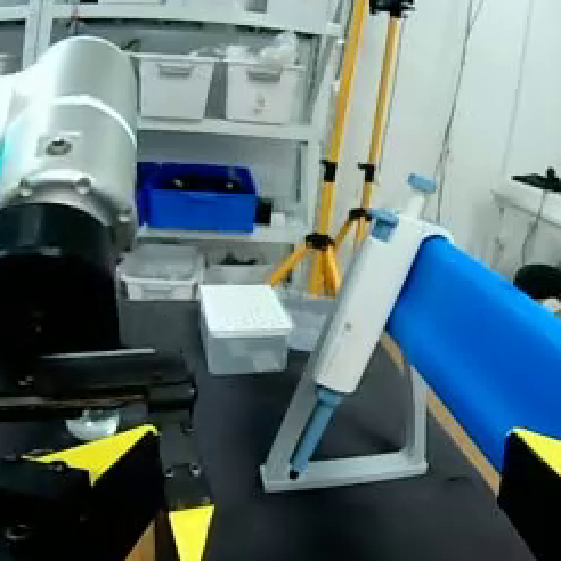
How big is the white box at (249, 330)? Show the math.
Actual size ≈ 10.5 cm
Edge pixels: (201, 330), (288, 330)
Size in the image = 288 − 201 = 87 px
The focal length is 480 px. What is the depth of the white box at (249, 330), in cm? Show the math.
Distance from the camera = focal length × actual size / size in the image = 480 × 10.5 / 87 = 57.9 cm
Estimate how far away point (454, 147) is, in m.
2.624
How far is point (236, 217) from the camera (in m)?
1.802
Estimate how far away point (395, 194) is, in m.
2.617
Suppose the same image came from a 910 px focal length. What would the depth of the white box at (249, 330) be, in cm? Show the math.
Distance from the camera = focal length × actual size / size in the image = 910 × 10.5 / 87 = 109.8 cm
